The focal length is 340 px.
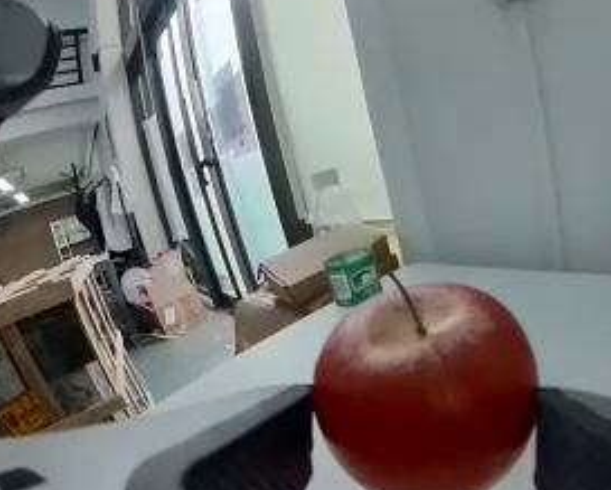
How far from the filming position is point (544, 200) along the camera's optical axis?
47.1 cm

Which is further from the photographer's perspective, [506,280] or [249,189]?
[249,189]

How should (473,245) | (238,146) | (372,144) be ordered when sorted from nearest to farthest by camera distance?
(473,245) < (372,144) < (238,146)

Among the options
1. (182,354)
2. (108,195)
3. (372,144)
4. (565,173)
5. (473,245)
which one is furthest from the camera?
(108,195)

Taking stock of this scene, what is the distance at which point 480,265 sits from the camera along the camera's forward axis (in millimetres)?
619

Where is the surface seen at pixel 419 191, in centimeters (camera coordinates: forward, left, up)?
(68.1, -23.7, 11.4)

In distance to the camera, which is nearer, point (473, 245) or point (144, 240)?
point (473, 245)

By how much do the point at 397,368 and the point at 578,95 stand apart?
54.9cm

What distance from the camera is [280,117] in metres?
1.61

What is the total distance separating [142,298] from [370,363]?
3.26 m

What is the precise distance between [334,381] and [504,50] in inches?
23.50

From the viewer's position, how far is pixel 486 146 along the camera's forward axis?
530 mm

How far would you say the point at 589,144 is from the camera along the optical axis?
0.38 meters

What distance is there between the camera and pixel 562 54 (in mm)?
368

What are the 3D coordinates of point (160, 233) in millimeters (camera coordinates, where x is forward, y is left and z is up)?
(3848, 1605, 108)

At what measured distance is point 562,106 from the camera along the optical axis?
0.40 metres

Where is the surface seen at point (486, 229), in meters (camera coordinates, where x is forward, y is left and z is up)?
(0.583, -0.344, 0.027)

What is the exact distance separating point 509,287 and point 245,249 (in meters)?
2.11

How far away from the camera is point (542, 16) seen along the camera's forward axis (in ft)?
1.22

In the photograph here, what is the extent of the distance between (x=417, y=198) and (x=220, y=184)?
1.82m

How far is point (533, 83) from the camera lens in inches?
16.67

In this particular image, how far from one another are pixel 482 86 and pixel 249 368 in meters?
0.60

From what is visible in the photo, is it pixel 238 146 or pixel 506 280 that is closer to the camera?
pixel 506 280
